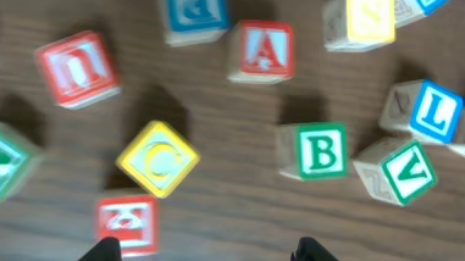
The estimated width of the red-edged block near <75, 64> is 0.032m.
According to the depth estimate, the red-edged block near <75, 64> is 0.196m from the camera.
